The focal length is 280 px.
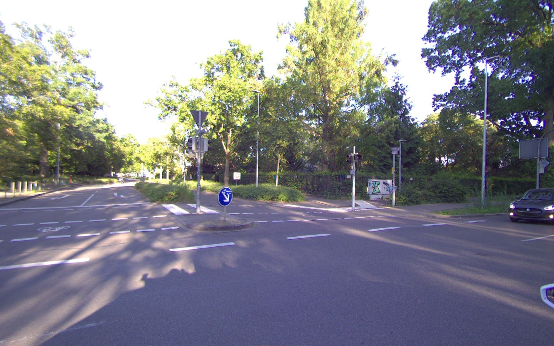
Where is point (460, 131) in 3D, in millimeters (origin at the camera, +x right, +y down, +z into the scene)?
(25569, -5952, 40073)

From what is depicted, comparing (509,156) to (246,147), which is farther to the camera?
(509,156)

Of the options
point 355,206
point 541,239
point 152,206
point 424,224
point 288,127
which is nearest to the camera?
point 541,239

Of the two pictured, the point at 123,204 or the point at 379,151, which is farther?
the point at 379,151

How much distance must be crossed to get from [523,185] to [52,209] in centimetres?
4661

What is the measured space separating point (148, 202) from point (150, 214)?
13.7 ft

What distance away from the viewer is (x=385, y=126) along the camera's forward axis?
2767cm

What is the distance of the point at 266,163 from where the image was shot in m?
36.3

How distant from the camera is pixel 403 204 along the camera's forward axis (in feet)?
55.9

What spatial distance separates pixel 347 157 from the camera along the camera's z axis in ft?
52.7

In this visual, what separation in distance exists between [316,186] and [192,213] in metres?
14.2

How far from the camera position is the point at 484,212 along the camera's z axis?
15.3 metres

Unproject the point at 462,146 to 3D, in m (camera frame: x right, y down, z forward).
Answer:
(25.30, -3.86, 39.30)

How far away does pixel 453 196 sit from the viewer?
20502 millimetres

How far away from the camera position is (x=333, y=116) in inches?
1031

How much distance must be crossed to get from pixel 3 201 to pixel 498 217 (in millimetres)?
24534

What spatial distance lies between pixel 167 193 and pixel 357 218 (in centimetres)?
1042

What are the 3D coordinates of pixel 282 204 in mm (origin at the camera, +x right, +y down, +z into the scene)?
(175, 1736, 17458)

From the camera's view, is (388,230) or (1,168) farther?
(1,168)

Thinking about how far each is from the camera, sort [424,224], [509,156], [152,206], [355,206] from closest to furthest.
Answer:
[424,224]
[152,206]
[355,206]
[509,156]

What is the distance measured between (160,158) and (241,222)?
63.5 metres

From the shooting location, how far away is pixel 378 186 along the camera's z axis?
21.8m

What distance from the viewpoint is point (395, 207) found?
1613cm
